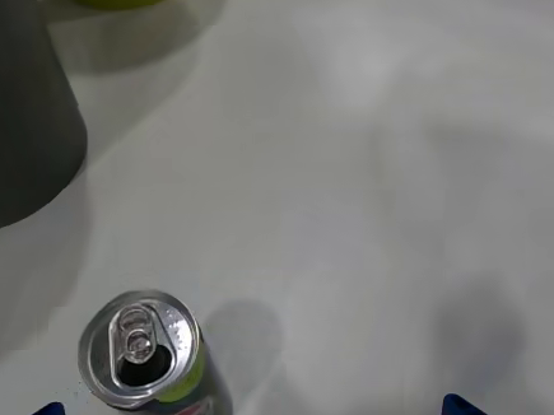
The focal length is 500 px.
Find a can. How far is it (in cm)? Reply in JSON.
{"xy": [152, 359], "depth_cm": 21.1}
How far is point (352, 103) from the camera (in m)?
0.414
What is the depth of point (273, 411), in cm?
29.6
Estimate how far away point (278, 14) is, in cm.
48.1
